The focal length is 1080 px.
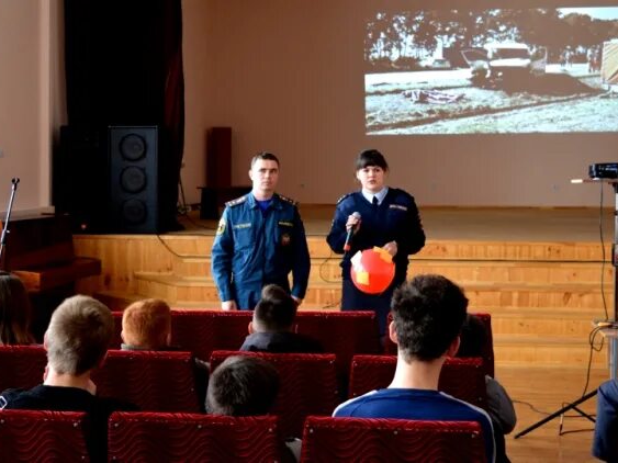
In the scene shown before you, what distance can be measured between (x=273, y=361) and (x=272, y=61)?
12113 millimetres

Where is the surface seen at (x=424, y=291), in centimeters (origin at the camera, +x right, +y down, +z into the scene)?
(26, 14, 245)

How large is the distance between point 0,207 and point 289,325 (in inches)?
214

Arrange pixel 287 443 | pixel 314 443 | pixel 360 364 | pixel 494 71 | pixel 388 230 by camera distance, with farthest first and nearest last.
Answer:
pixel 494 71
pixel 388 230
pixel 360 364
pixel 287 443
pixel 314 443

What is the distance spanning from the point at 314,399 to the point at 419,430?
1.23 metres

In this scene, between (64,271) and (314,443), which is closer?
(314,443)

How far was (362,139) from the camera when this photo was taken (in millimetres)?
15091

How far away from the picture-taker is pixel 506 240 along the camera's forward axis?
872 centimetres

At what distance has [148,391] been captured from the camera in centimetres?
358

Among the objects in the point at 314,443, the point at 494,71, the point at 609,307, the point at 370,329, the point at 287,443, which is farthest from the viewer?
the point at 494,71

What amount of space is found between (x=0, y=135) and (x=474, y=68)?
7.73m

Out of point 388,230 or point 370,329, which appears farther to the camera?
point 388,230

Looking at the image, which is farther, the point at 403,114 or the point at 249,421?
the point at 403,114

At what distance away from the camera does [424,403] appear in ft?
7.93

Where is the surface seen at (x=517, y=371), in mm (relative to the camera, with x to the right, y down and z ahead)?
(1404, 943, 7245)

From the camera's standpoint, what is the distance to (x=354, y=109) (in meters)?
15.1

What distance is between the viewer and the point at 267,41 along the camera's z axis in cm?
1529

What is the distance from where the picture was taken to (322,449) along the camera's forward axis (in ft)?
7.85

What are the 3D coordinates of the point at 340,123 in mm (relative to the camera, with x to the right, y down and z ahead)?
(445, -1512, 15143)

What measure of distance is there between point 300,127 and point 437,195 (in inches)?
84.8

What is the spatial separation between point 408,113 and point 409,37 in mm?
1041

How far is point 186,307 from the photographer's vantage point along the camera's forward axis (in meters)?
8.70

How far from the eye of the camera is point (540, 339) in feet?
25.1
